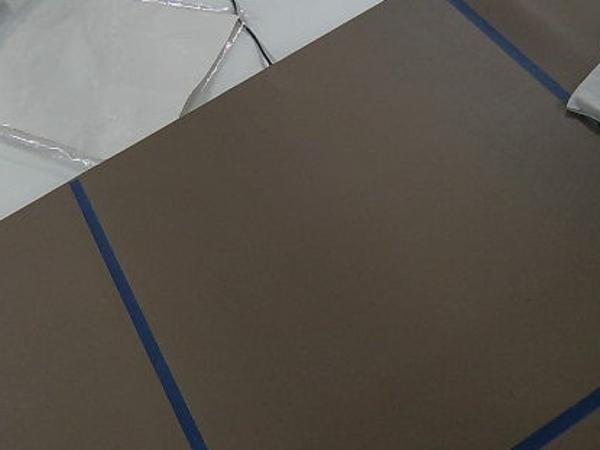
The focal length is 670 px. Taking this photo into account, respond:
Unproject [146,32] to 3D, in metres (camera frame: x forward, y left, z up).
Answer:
(0.844, 0.194, 0.244)

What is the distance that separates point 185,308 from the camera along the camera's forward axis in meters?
0.545

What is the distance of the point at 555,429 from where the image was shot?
0.455 metres

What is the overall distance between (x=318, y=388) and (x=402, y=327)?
0.251 feet

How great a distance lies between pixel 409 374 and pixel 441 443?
5.1 cm

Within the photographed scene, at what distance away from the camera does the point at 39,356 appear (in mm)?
548

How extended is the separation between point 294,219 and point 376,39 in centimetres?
20.5

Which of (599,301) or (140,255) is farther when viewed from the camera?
(140,255)

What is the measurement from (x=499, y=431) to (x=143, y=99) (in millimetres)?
544

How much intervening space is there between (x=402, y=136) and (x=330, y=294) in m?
0.157

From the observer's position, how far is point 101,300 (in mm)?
562

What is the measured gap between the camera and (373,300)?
520 mm

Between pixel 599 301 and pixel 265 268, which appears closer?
pixel 599 301

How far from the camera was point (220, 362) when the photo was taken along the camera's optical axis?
0.519 m

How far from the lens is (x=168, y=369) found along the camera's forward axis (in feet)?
1.718

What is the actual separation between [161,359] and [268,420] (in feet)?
0.327

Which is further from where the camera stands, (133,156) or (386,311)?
(133,156)

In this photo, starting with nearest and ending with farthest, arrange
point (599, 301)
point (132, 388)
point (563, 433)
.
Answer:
point (563, 433)
point (599, 301)
point (132, 388)

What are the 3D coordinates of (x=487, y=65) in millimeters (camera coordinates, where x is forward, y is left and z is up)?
(603, -170, 144)

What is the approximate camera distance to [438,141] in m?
0.575

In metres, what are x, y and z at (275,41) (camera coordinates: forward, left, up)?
(0.803, 0.030, 0.221)

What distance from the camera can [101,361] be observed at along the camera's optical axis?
537mm

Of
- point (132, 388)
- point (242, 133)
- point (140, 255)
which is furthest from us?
point (242, 133)
